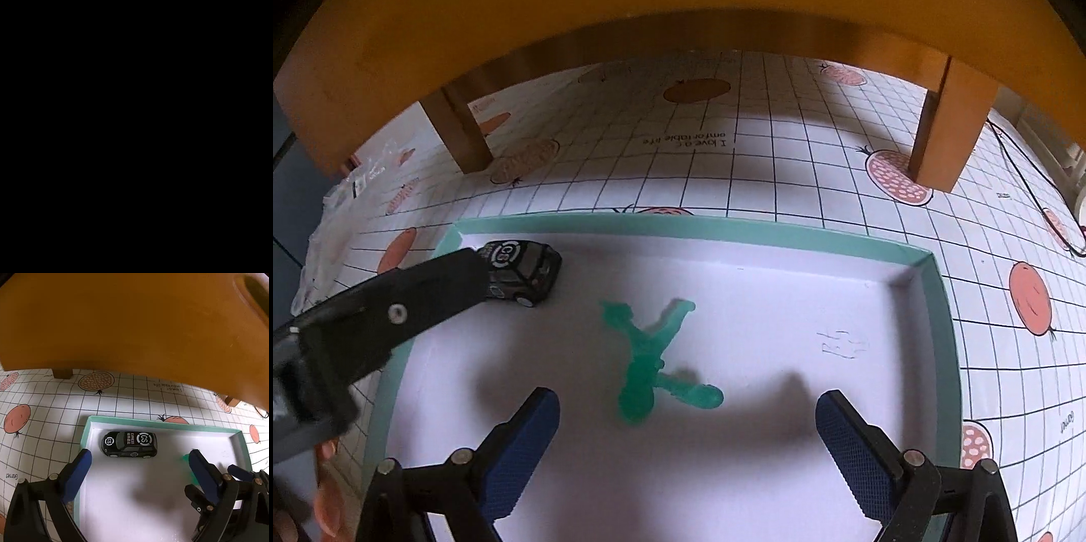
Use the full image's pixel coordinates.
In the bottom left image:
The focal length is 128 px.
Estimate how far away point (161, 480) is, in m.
0.162
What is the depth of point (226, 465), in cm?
18.7
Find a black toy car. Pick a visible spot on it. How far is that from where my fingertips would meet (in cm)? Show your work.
Where the fingertips would meet: at (139, 447), depth ≈ 13.1 cm
Black toy car: at (129, 444), depth ≈ 15.5 cm
Ahead = object depth - fingertip depth = 15.5 - 13.1 = 2.4 cm
Right of the fingertips ≈ -1.2 cm
Down from the fingertips ≈ 0.2 cm
Total distance = sqrt(ahead^2 + right^2 + down^2) = sqrt(2.4^2 + (-1.2)^2 + 0.2^2) = 2.7 cm
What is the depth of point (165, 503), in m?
0.141
